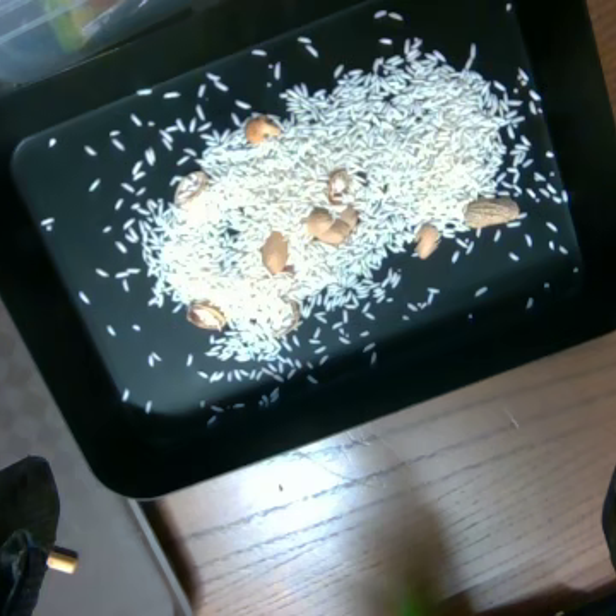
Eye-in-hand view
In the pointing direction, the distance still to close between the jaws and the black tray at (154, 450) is 16.2cm.
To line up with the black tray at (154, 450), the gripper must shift left.
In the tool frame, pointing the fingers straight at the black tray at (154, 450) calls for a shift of 9.0cm to the left and 12.0cm down.
